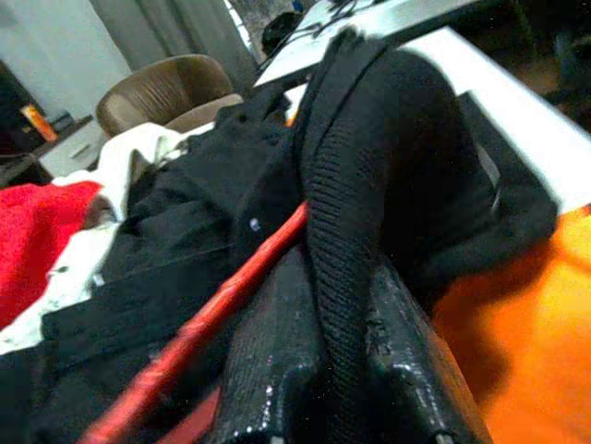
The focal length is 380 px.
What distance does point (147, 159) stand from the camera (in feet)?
1.26

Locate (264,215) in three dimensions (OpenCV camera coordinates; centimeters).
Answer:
(-0.9, 0.0, 11.1)

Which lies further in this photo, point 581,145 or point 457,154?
point 581,145

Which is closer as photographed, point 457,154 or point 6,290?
point 457,154

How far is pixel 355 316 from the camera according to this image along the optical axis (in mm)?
61

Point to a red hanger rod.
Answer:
(212, 323)

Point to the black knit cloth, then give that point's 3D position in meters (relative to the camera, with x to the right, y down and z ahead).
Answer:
(388, 157), at (0.020, -0.013, 0.078)

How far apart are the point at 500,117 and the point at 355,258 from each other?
267 mm

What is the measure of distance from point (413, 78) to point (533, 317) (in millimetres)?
113

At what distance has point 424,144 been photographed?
0.09 m

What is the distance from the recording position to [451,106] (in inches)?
3.73

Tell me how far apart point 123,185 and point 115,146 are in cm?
7.7

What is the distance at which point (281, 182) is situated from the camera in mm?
104

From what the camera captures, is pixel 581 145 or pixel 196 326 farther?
pixel 581 145

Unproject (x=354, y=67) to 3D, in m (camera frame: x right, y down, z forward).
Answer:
(0.014, -0.034, 0.085)

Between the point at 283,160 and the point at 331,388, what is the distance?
6.2 cm

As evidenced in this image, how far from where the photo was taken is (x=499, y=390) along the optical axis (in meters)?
0.13

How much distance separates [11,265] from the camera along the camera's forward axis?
0.27 metres

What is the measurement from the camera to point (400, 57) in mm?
86
